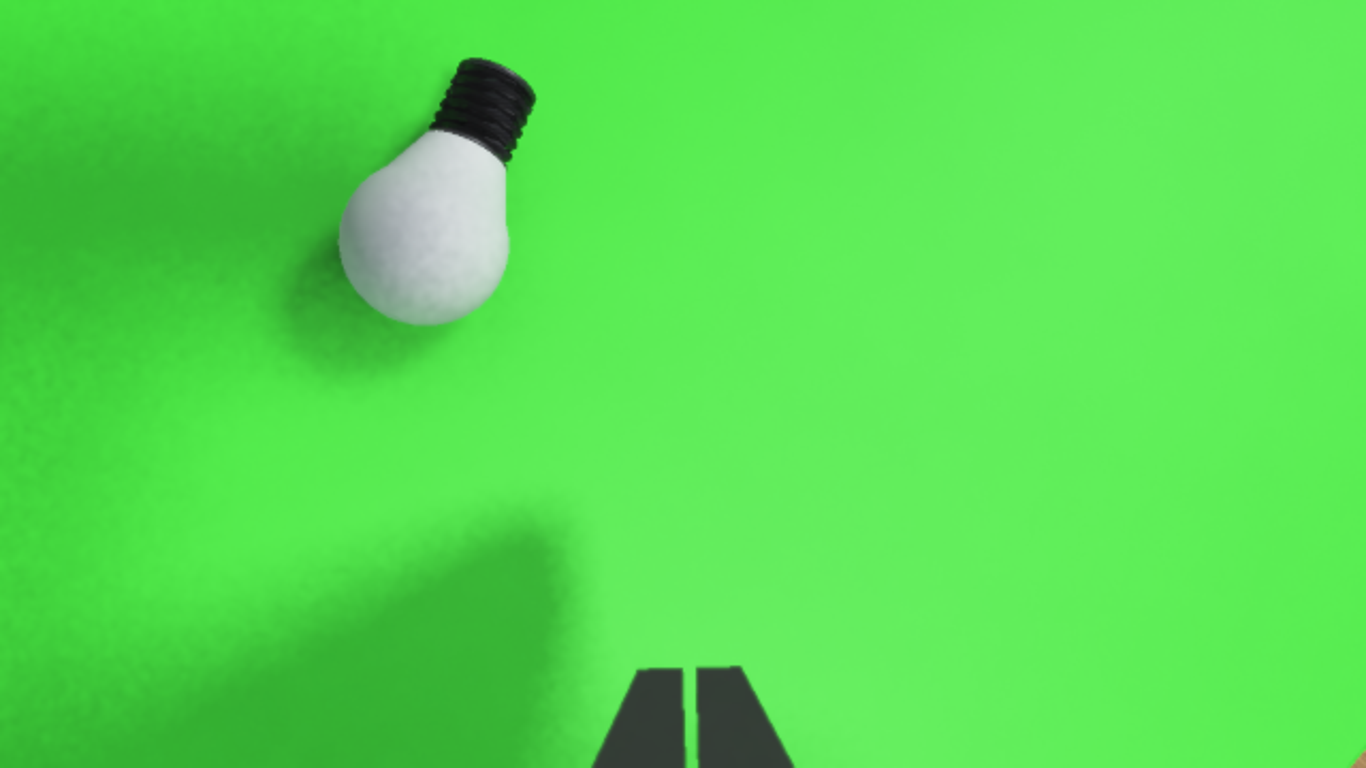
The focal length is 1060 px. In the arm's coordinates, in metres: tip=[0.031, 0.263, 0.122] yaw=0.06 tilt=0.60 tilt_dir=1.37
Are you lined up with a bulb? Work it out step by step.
Bulb: at (440, 205)
Going straight down, the gripper lands at: (618, 662)
Gap right in the image ≈ -0.024 m
Gap up in the image ≈ 0.058 m
Image right, in the arm's axes = (cos(yaw), sin(yaw)) = (cos(0.06), sin(0.06)) = (0.998, 0.060)
Image up, in the arm's axes = (-sin(yaw), cos(yaw)) = (-0.060, 0.998)
Move = gap right * image right + gap up * image up = -0.024 * (0.998, 0.060) + 0.058 * (-0.060, 0.998) = (-0.027, 0.056) m
New position = tip + move = (0.031, 0.263) + (-0.027, 0.056) = (0.004, 0.319) m
Distance to move = sqrt((-0.027)^2 + 0.056^2) = 0.062 m
Lined up (within 0.02 m)? 0.062 >= 0.02, so no
